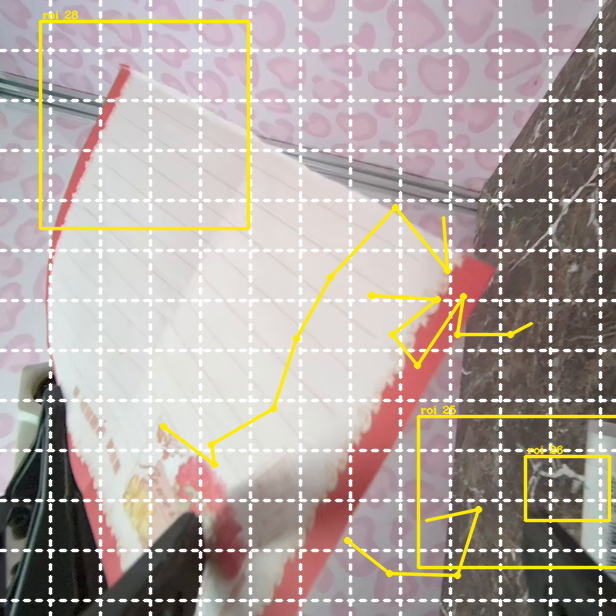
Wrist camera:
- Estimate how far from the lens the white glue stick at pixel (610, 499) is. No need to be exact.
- 24 centimeters.
